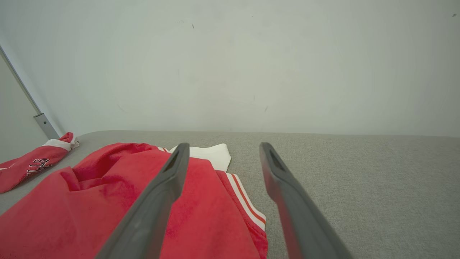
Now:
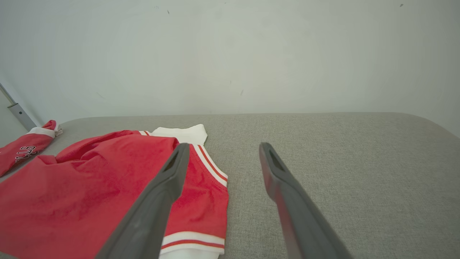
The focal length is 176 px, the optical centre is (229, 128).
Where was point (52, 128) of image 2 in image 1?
[69, 140]
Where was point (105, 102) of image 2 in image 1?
[125, 115]
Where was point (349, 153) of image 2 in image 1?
[412, 189]
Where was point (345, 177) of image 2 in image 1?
[415, 224]
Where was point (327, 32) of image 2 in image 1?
[367, 45]
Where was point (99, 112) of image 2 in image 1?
[118, 124]
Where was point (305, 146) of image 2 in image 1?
[353, 177]
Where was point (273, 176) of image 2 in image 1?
on the gripper
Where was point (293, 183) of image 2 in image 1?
on the gripper
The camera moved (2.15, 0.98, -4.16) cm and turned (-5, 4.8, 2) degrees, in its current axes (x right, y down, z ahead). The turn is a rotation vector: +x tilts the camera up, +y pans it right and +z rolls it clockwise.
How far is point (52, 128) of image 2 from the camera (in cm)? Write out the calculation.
Match in image 1: (69, 140)
Lens distortion: too large to triangulate
Estimated depth ≈ 42.5 cm
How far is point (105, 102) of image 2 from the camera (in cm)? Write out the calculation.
Match in image 1: (125, 115)
Lens distortion: small
Corrected for the turn = (125, 115) rotated by (5, -4.8, -2) degrees = (102, 102)
Shift in x = 102 - 105 = -3 px, too small to triangulate
Estimated depth ≈ 68.5 cm
